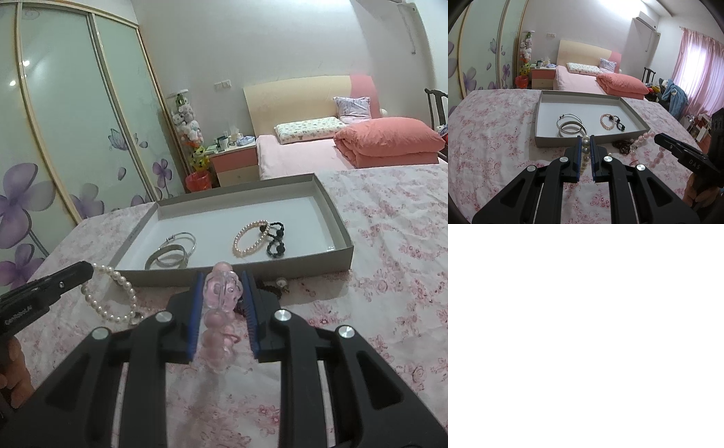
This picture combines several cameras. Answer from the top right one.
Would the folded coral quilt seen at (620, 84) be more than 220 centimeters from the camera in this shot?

no

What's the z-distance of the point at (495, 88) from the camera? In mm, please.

1039 millimeters

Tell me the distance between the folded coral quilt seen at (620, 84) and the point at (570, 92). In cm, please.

107 centimeters

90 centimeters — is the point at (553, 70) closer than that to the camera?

no

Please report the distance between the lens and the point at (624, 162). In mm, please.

214 millimeters

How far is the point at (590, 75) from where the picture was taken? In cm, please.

189 centimeters

